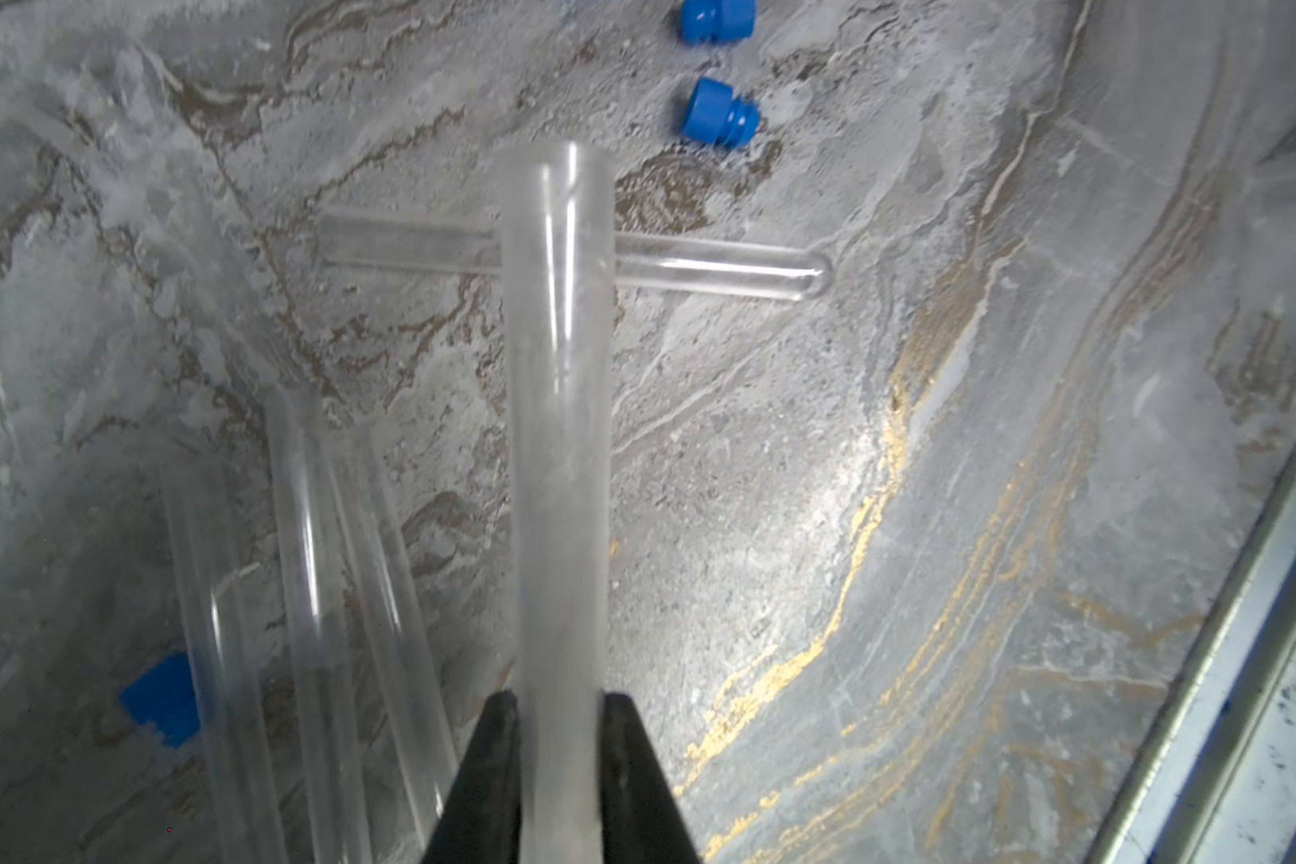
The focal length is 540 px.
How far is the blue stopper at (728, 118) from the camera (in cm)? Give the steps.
True span ~ 2.2 cm
Edge pixels: (689, 104), (757, 129)
Apparent span = sqrt((757 - 689)**2 + (129 - 104)**2) = 72 px
Depth = focal length * true span / apparent span = 540 * 2.2 / 72 = 16.5 cm
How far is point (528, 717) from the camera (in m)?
0.086
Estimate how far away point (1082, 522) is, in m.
0.156
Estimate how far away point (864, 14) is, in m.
0.171
